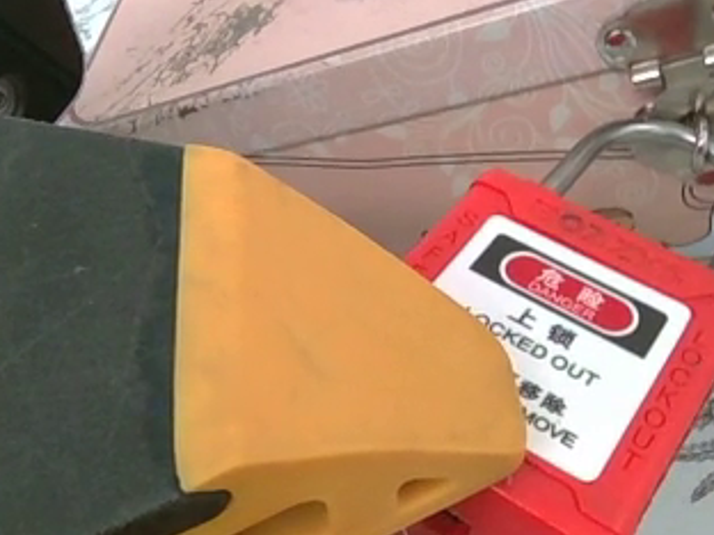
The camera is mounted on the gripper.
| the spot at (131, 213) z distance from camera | 7.9 centimeters |
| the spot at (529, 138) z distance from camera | 16.8 centimeters |
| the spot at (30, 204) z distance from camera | 8.1 centimeters |
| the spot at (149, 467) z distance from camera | 6.5 centimeters |
